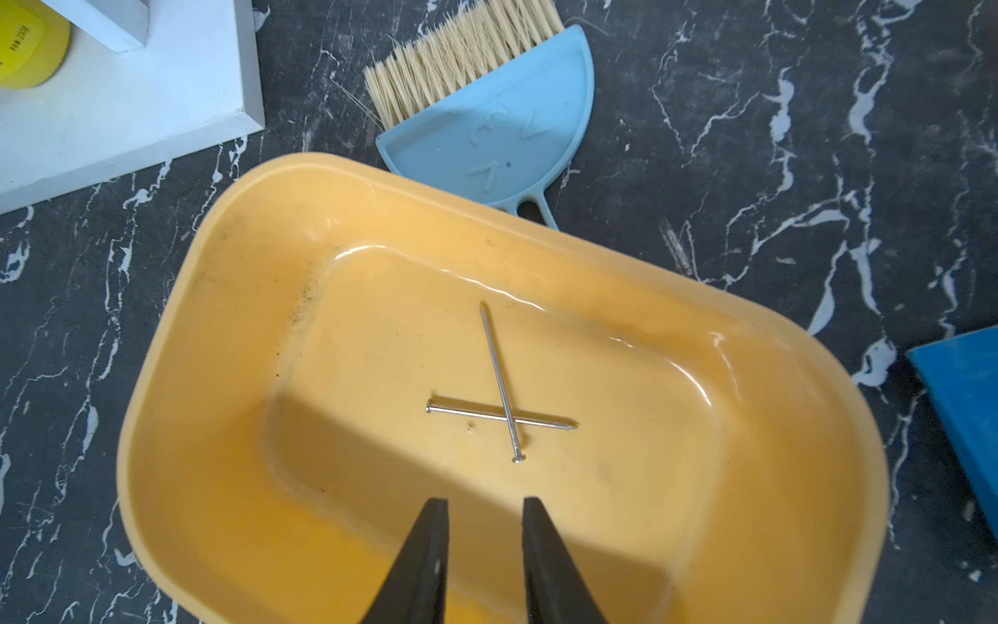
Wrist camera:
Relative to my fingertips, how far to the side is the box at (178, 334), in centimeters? left: 12.6
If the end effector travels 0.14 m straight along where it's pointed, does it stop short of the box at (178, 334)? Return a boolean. false
